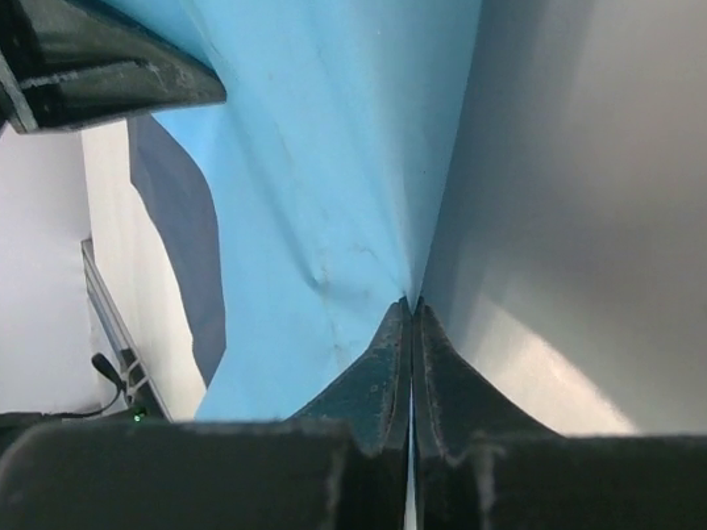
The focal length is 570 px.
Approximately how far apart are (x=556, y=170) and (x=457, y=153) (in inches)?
1.31

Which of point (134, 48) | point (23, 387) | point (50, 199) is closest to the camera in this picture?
point (134, 48)

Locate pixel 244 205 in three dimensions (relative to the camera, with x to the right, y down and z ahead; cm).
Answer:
(-4.9, -2.7, 26.8)

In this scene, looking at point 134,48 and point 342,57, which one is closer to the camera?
point 342,57

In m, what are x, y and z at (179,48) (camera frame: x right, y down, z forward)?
(-0.074, -0.093, 0.250)

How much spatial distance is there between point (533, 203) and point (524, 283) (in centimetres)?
2.1

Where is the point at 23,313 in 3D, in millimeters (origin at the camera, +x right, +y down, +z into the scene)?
(-413, 61, 764)

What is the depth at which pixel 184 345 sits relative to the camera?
42.9 centimetres

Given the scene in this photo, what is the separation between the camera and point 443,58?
5.24 inches

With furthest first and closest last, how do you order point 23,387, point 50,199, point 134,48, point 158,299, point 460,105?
point 23,387 > point 50,199 > point 158,299 > point 134,48 > point 460,105

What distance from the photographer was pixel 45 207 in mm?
710

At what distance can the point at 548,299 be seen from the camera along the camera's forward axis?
134 mm

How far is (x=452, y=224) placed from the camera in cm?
15.9

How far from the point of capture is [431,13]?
129 millimetres

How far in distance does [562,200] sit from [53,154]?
2.253 feet

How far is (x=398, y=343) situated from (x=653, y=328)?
0.175 ft

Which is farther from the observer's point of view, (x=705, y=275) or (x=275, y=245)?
(x=275, y=245)

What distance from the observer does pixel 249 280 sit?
278 millimetres

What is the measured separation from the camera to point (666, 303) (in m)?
0.108

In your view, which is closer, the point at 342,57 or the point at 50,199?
the point at 342,57

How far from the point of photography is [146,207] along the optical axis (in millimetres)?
439

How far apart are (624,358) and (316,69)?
5.06 inches

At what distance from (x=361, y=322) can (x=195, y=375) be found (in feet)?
0.834
